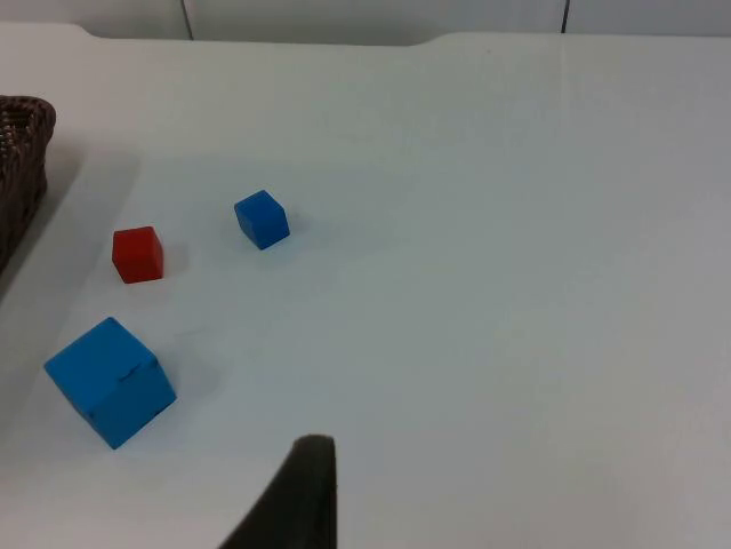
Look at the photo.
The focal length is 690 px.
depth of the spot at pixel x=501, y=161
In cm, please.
59.4 centimeters

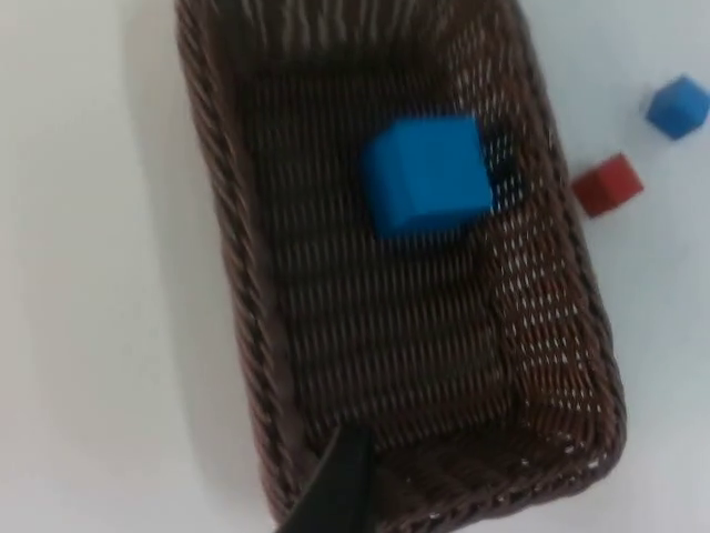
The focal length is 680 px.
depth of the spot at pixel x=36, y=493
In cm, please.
33.4 centimeters

